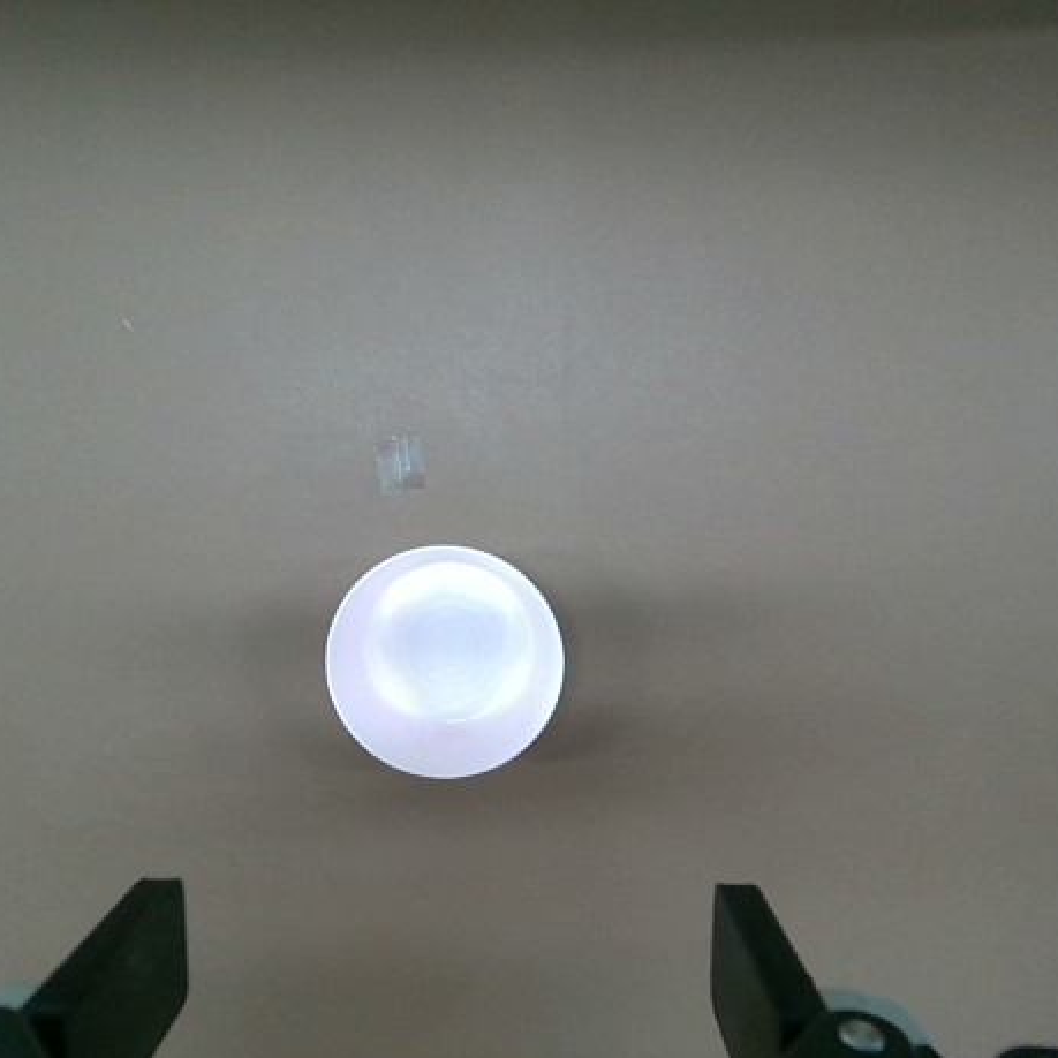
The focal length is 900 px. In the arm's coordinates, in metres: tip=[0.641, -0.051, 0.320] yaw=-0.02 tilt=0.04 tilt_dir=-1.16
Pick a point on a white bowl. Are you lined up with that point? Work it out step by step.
White bowl: at (443, 662)
Where the gripper would land: (481, 602)
Error right in the image ≈ -0.021 m
Error up in the image ≈ -0.032 m
Image right, in the arm's axes = (cos(yaw), sin(yaw)) = (cos(-0.02), sin(-0.02)) = (1.000, -0.020)
Image up, in the arm's axes = (-sin(yaw), cos(yaw)) = (0.020, 1.000)
Move = error right × image right + error up × image up = -0.021 × (1.000, -0.020) + (-0.032) × (0.020, 1.000) = (-0.022, -0.032) m
Target = tip + move = (0.641, -0.051) + (-0.022, -0.032) = (0.619, -0.083) m
Distance to move = √((-0.022)² + (-0.032)²) = 0.039 m
Lined up (within 0.02 m)? 0.039 ≥ 0.02, so no
